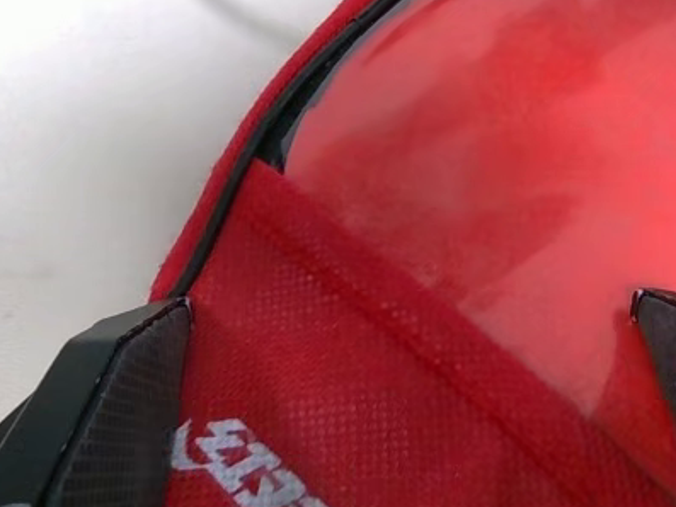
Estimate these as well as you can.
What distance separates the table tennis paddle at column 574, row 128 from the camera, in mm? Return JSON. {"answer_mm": 120}
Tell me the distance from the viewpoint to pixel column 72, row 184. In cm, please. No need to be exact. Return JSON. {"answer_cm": 13}
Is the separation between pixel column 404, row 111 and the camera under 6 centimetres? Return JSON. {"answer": false}
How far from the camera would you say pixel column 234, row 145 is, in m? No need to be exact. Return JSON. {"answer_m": 0.12}
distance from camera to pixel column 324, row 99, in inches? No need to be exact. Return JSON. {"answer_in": 5}
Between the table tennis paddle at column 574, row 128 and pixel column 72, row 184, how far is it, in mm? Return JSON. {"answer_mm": 95}
